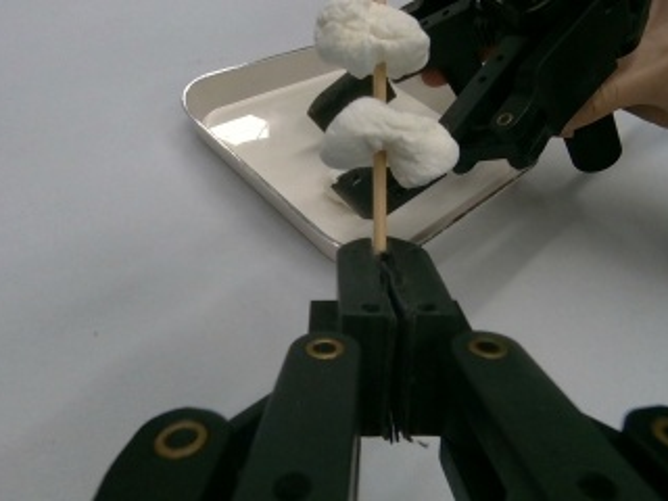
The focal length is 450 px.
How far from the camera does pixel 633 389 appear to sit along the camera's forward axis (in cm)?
17.4

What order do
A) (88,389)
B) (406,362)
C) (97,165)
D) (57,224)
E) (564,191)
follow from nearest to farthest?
(406,362) < (88,389) < (57,224) < (97,165) < (564,191)

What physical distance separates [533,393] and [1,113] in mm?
268

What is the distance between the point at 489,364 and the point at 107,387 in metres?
0.126

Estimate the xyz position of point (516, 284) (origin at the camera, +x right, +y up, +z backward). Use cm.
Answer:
(8.1, -1.5, -20.1)

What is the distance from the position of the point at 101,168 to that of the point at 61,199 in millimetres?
25

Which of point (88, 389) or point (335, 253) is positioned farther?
point (335, 253)

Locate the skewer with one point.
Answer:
(378, 197)

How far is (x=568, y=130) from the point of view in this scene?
18.9 cm

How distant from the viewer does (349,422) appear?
55 millimetres

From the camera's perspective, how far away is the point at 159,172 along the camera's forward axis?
0.700 ft

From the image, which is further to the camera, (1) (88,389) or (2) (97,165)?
(2) (97,165)

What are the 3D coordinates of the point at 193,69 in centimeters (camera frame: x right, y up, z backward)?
(-8.7, 11.1, -27.8)

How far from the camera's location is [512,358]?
2.64 inches

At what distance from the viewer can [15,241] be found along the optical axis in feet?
0.575

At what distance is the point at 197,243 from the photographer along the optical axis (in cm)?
18.8

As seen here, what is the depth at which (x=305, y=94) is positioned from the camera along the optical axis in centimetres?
27.4

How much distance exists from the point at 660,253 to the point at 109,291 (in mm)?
258
